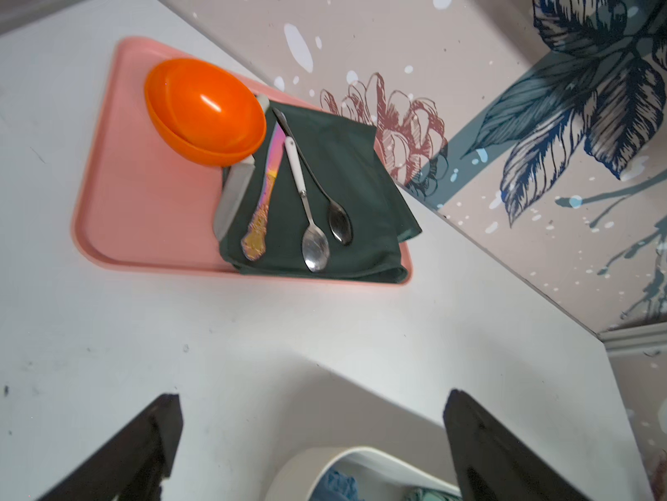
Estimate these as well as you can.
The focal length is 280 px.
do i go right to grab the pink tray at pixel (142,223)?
No
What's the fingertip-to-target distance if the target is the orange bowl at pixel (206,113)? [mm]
287 millimetres
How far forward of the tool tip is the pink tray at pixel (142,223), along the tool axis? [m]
0.169 metres
